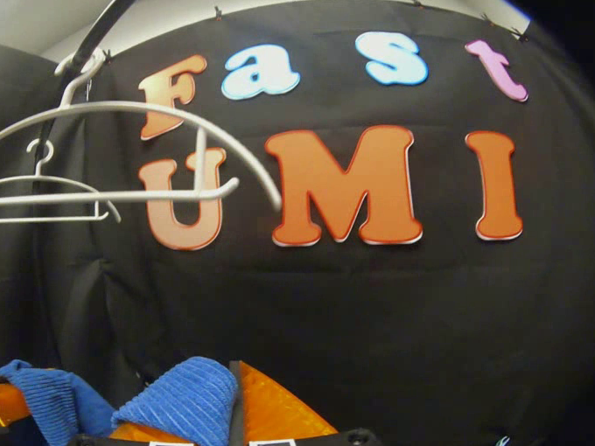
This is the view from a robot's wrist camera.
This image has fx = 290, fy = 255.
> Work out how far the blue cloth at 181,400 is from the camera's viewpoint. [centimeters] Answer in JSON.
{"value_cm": 8.4}
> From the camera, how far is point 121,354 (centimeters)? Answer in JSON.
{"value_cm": 85.1}
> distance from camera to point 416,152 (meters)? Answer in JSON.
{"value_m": 0.691}
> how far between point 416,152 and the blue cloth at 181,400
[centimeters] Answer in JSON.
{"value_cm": 77.3}
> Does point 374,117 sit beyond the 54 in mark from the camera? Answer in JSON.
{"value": false}
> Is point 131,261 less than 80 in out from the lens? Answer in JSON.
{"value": true}
